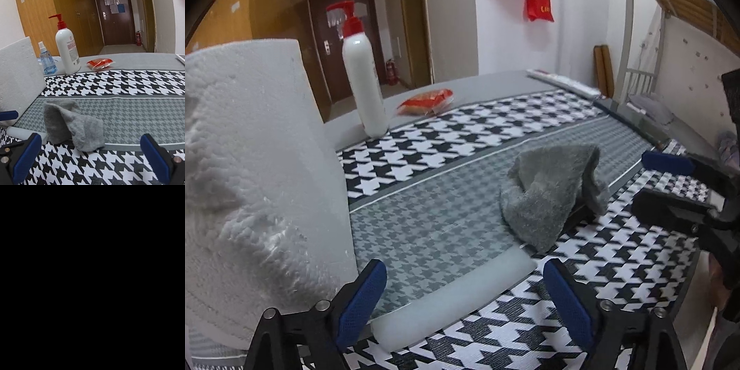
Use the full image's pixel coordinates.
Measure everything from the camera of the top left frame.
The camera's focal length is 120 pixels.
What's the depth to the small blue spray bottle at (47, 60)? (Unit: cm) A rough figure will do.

Roughly 40 centimeters from the viewpoint.

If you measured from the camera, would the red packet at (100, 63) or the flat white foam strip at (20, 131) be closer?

The flat white foam strip is closer.

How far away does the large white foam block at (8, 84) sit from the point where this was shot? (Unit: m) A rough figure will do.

Estimated at 0.21 meters.

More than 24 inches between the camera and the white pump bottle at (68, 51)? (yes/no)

No.

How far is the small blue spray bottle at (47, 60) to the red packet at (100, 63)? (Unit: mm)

200 millimeters or so.

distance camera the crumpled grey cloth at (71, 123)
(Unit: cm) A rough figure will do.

Looks like 14 centimeters.

